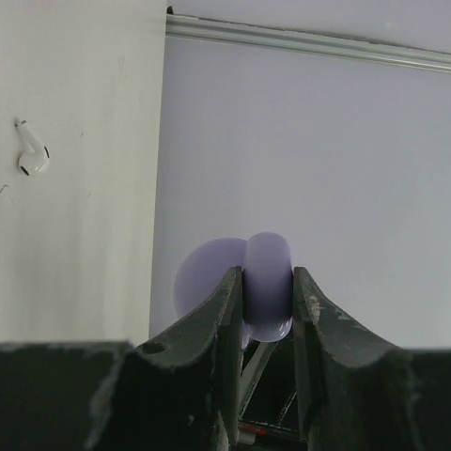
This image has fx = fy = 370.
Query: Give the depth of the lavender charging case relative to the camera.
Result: ~14.3cm.
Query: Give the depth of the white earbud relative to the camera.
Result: ~21.8cm.
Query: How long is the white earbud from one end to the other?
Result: ~2.7cm.
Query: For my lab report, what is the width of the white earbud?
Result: ~1.4cm.
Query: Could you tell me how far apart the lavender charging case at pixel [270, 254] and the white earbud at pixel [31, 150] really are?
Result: ~17.1cm.
